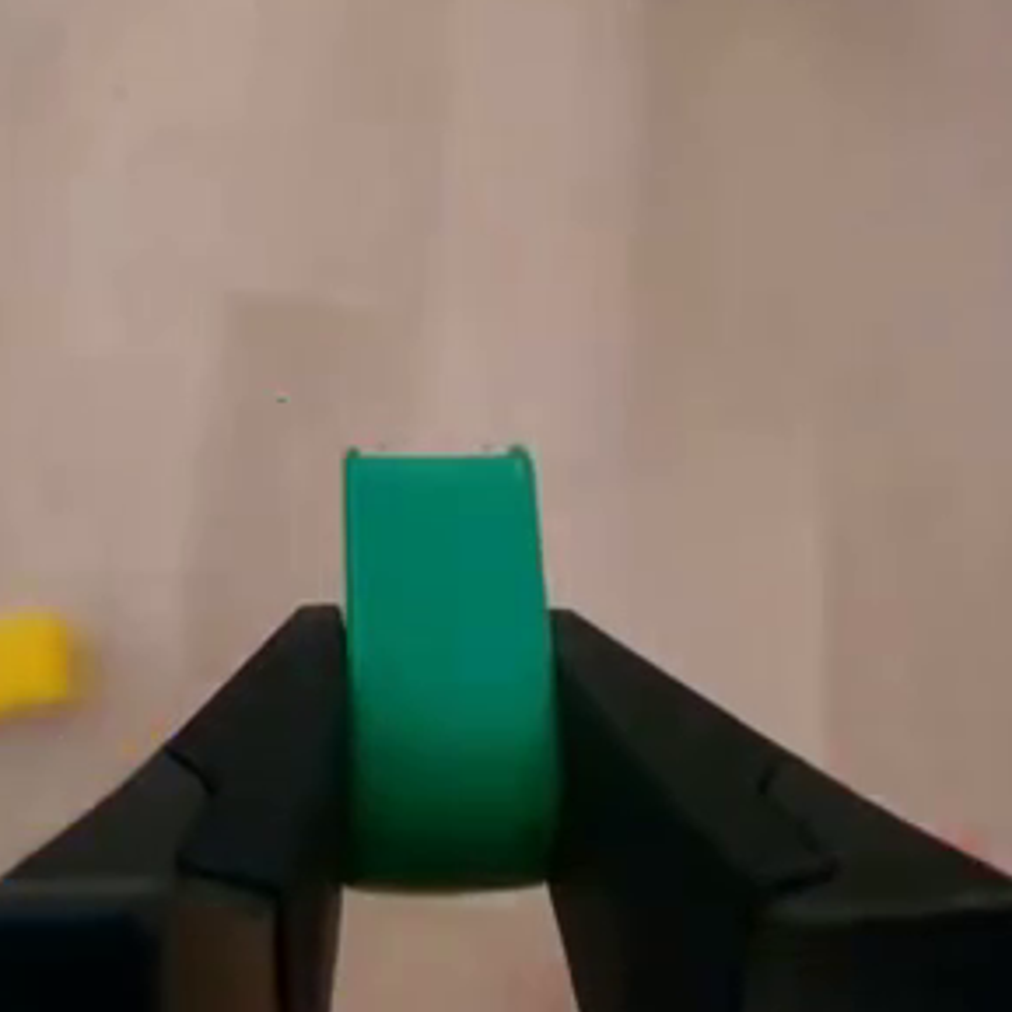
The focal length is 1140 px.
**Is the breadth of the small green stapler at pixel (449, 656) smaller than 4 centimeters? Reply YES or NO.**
YES

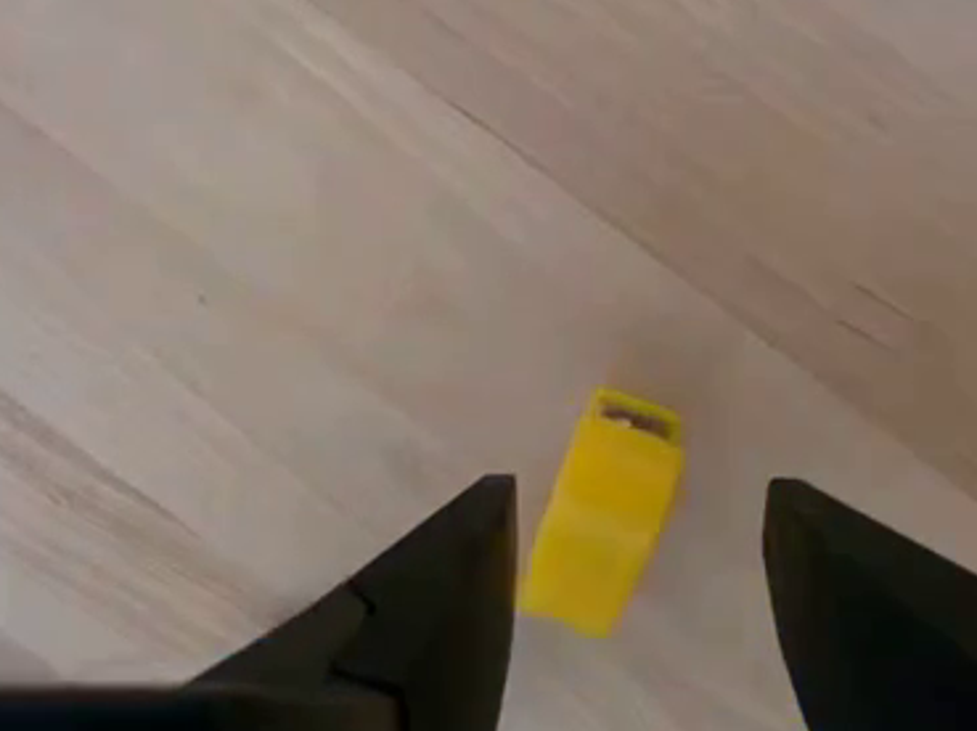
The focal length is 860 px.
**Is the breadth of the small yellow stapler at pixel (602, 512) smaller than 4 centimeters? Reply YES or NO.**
YES

